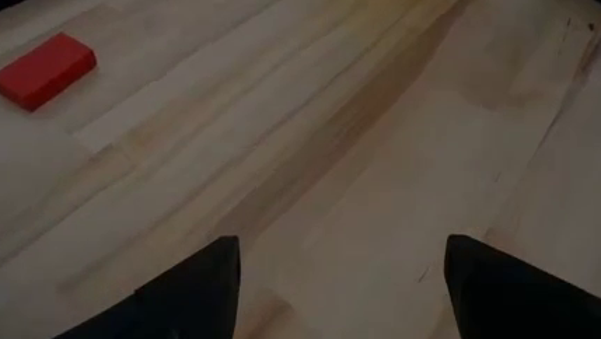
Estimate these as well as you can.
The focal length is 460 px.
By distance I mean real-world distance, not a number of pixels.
Going straight from the spot at x=244, y=324 to the spot at x=121, y=245 covers 8 centimeters.
distance from the spot at x=377, y=203 to the spot at x=48, y=251 is roughly 20 centimeters
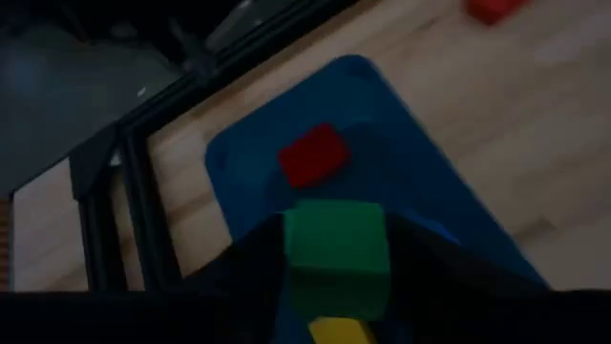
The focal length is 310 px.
Going straight from the spot at x=147, y=224 to the spot at x=532, y=228 covers 29 centimeters.
distance from the spot at x=248, y=147 to the spot at x=166, y=167 is roughly 12 centimeters
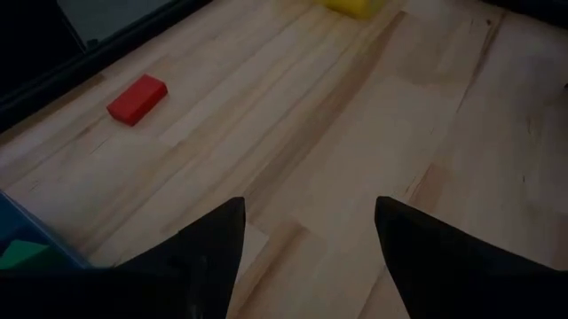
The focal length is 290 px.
Going straight from the spot at x=281, y=276 to the spot at x=204, y=45 covers 31 centimeters.
distance from the spot at x=360, y=100 to the spot at x=207, y=250 is roughly 31 centimeters
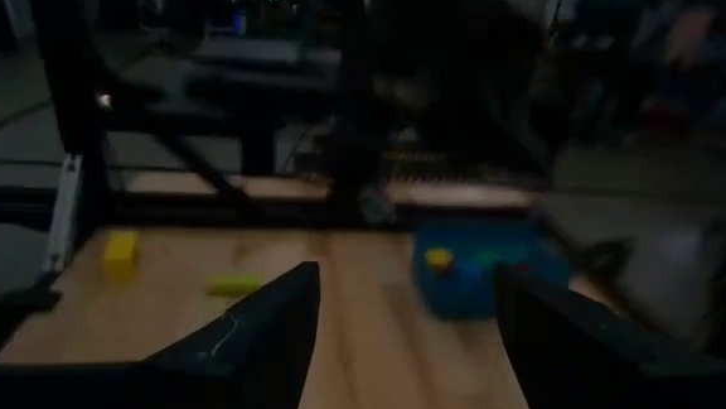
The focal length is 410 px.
Going straight from the spot at x=233, y=148 to the spot at x=708, y=134 covers 532 centimeters.
distance from the spot at x=717, y=14 to the spot at x=9, y=155 is roughly 606 centimeters
